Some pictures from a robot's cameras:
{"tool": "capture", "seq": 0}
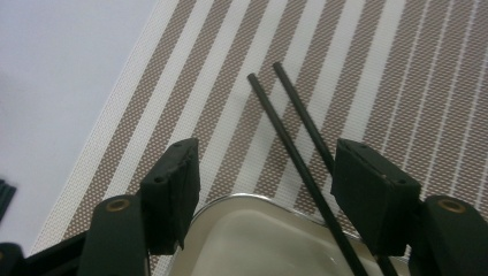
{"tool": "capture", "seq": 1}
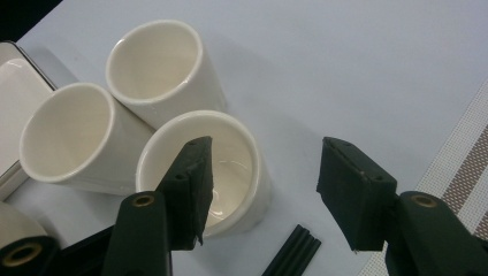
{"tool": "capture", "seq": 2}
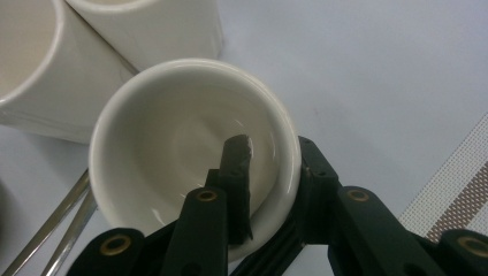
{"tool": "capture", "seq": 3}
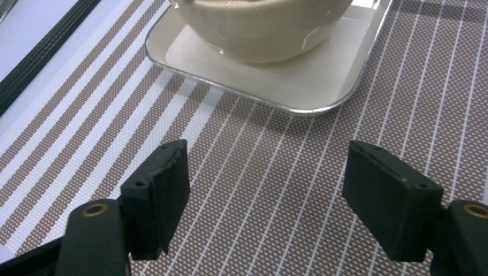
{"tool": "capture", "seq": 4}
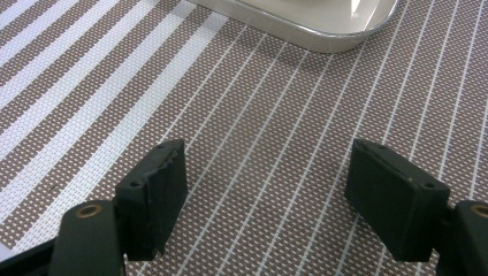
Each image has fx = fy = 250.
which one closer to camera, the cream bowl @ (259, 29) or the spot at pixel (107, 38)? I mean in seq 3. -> the cream bowl @ (259, 29)
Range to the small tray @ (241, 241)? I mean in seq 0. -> 13.1cm
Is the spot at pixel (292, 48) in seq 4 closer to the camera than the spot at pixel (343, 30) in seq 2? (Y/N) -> Y
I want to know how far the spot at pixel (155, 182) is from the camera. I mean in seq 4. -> 6.6cm
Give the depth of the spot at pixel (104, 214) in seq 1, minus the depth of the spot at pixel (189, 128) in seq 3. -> 2.8cm
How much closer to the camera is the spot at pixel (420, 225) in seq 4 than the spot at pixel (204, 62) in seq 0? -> 9.2cm
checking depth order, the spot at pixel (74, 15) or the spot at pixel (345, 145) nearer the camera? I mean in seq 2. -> the spot at pixel (74, 15)
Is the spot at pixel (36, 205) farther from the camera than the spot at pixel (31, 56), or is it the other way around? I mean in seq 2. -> the spot at pixel (36, 205)
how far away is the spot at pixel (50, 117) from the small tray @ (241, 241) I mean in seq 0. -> 14.1cm
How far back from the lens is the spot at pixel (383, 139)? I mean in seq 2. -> 14.1cm
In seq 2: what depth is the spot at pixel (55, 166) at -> 15.7cm
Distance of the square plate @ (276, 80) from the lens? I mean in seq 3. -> 16.9cm
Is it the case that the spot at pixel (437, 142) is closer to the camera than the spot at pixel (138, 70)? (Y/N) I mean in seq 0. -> Y
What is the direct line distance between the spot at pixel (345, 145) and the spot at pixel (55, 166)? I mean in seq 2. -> 17.7cm
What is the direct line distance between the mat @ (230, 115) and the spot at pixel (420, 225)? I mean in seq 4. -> 8.3cm
